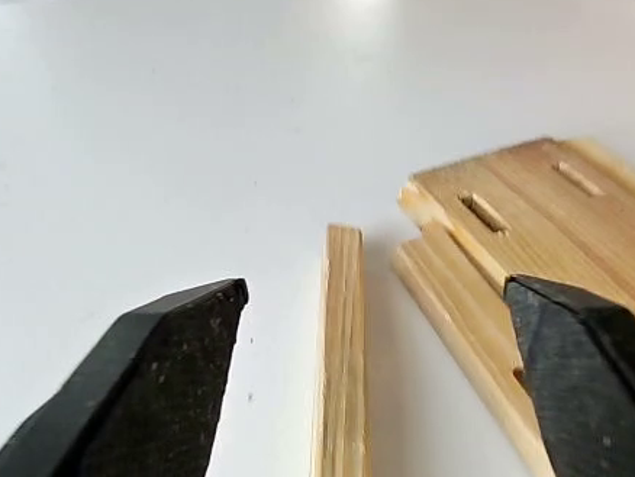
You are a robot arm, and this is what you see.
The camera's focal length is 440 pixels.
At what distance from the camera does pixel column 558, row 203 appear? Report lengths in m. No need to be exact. 0.27 meters
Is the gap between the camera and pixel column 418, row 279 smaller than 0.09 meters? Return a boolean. false
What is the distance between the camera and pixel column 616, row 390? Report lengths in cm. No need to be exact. 6 centimeters
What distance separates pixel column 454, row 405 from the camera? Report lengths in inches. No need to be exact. 8 inches
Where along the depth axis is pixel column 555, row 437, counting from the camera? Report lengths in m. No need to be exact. 0.07 meters
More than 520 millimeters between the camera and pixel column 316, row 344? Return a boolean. false
